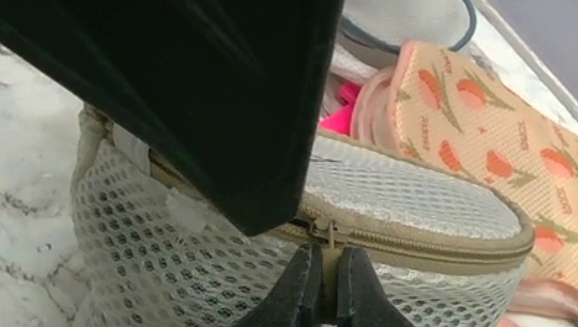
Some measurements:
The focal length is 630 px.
Is the surface at (444, 45) nearer the camera than the surface at (116, 16), or is it the reverse? the surface at (116, 16)
How far is the surface at (435, 314) from me, looking through this camera? approximately 163 millimeters
The surface at (320, 193) is how far from the camera? approximately 156 millimeters
The surface at (388, 320) from the surface at (435, 314), distance? approximately 74 millimeters
nearer the camera? the surface at (388, 320) or the surface at (564, 116) the surface at (388, 320)
Compute the depth of the surface at (110, 272) in camera coordinates. approximately 175 millimeters
Estimate the true distance between the surface at (320, 193) and the surface at (444, 45). approximately 338 millimeters
